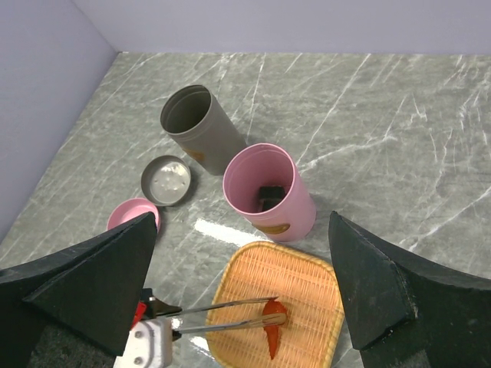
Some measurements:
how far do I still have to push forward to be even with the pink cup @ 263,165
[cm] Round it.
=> ~24 centimetres
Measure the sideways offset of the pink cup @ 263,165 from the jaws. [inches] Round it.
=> 1 inch to the right
